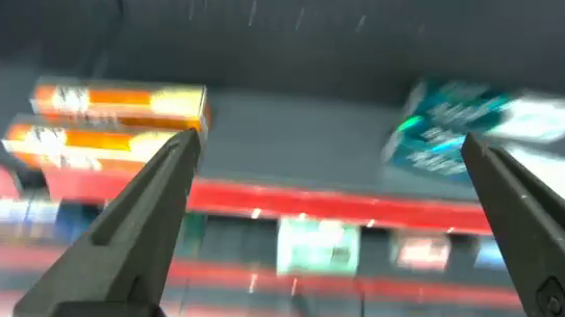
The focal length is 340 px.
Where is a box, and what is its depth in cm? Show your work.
Location: (73, 146)
Edges: (86, 168), (91, 125)
Size in pixels = √((91 - 86)² + (168 - 125)²) = 43 px
Real size ≈ 4.6 cm
Depth = focal length · real size / size in pixels = 340 · 4.6 / 43 = 36.4 cm
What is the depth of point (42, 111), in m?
0.371
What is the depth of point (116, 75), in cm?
44.2
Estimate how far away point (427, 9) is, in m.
0.511
